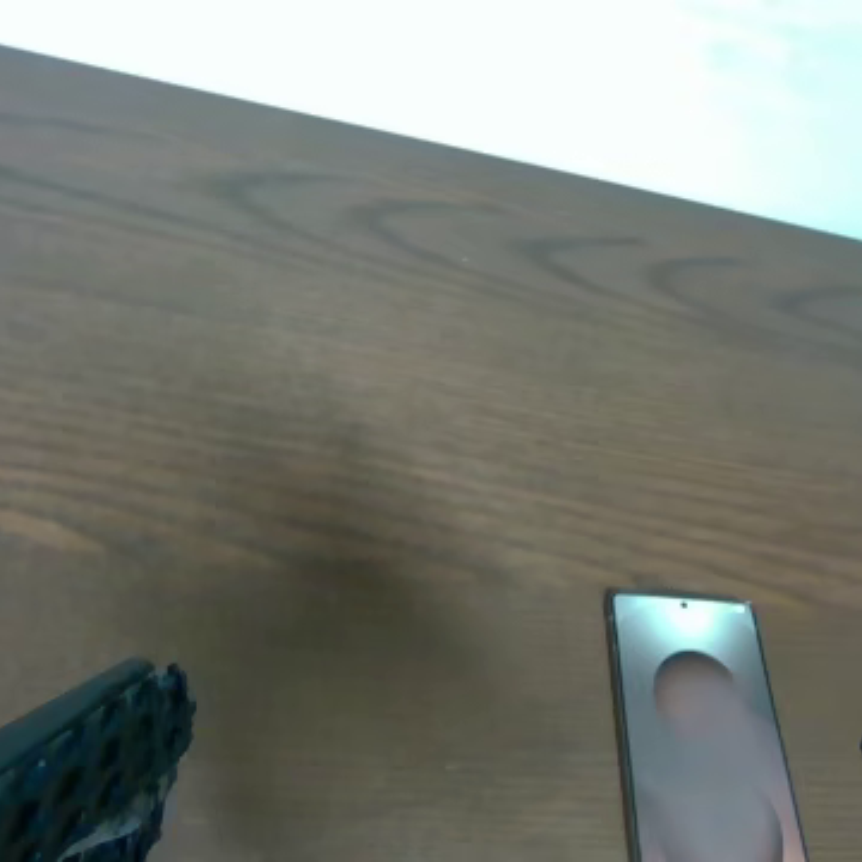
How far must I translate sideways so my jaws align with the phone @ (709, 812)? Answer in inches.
right 3.0 in
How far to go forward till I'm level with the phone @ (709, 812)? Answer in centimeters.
15.0 cm
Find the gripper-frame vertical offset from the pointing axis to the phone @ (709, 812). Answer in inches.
down 8.4 in
